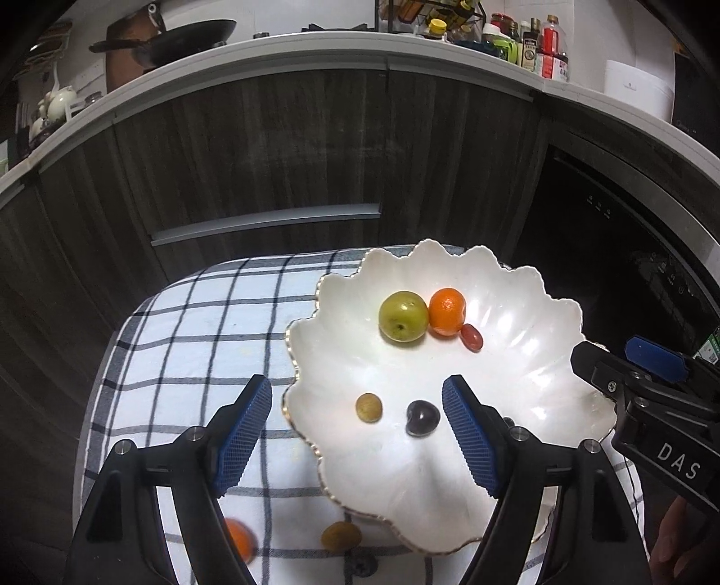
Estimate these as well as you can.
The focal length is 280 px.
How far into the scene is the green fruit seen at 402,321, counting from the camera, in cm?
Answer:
24.3 cm.
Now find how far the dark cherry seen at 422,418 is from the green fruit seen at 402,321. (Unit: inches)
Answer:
3.4 in.
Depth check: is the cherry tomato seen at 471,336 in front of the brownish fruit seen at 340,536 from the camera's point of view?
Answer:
No.
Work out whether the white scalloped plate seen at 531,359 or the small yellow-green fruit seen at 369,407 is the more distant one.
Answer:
The white scalloped plate.
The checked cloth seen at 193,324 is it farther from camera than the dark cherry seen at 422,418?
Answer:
Yes.
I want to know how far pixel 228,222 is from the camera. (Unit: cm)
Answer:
56.6 cm.
